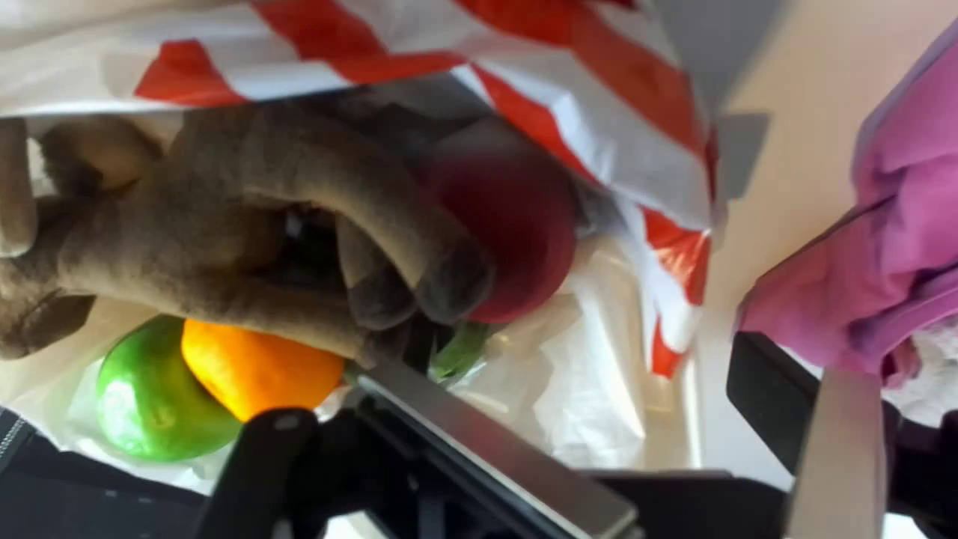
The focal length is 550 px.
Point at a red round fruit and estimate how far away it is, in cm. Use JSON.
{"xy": [525, 247], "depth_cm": 19.9}
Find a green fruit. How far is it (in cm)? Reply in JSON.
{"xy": [153, 396], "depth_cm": 26.4}
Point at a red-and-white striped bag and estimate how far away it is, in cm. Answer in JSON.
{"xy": [525, 60], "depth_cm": 14.5}
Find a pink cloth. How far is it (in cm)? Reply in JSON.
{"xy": [884, 278], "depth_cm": 25.3}
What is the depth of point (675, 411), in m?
0.253
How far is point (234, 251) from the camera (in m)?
0.199
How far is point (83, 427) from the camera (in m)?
0.291
